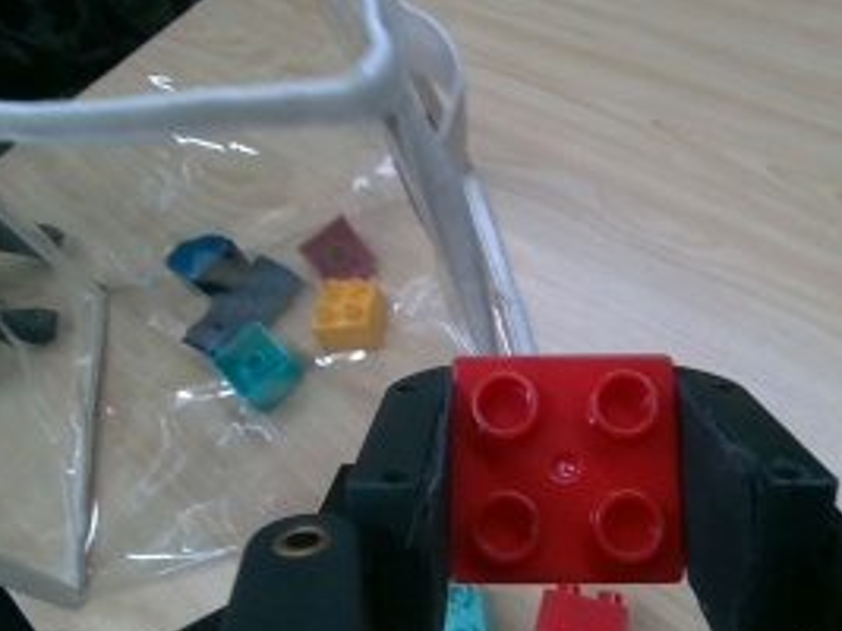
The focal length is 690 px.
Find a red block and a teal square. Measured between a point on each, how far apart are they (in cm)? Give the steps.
Red block: pixel (562, 421), depth: about 10.1 cm
Teal square: pixel (263, 370), depth: about 34.3 cm
Gap in the image plane: about 12.8 cm
Depth gap = 34.3 - 10.1 = 24.2 cm
Total distance = sqrt(gap in the image plane^2 + depth gap^2) = sqrt(12.8^2 + 24.2^2) = 27.4 cm
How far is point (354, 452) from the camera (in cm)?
33.3
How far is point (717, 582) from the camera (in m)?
0.08
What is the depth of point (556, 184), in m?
0.40
